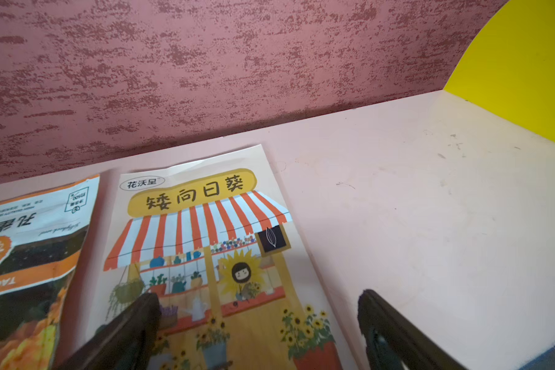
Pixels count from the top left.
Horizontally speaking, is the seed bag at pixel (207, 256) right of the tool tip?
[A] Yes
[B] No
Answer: B
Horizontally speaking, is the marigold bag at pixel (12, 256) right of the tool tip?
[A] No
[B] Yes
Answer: A
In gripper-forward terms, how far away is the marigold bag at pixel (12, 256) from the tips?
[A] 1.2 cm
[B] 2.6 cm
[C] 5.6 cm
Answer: B
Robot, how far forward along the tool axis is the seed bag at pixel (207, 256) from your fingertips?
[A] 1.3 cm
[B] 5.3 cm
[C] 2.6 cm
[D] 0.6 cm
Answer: C
